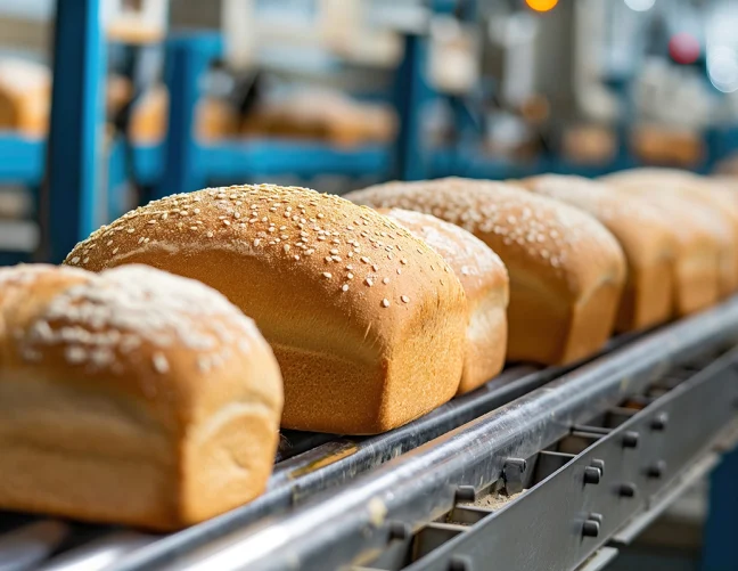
From the camera's viewpoint, the farther of pixel (x=288, y=228) and pixel (x=579, y=228) is pixel (x=579, y=228).
In this image, the depth of the bread loaf with sesame seeds @ (x=312, y=294) is roughly 0.869 m.
In camera coordinates, pixel (x=394, y=311) has a depth of 0.880 m.
